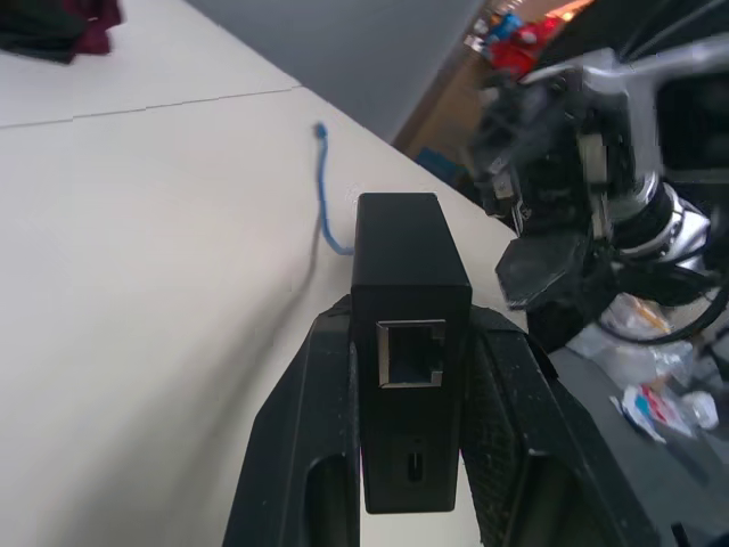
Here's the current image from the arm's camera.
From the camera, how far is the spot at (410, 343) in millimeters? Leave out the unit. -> 76
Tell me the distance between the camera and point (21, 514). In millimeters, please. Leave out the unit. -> 136
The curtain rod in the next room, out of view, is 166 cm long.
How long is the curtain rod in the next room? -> The curtain rod is 166 cm long.
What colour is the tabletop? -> The tabletop is white or off-white.
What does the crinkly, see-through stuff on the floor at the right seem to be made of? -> It seems to be made of thin clear plastic.
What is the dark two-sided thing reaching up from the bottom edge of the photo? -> A robot gripper
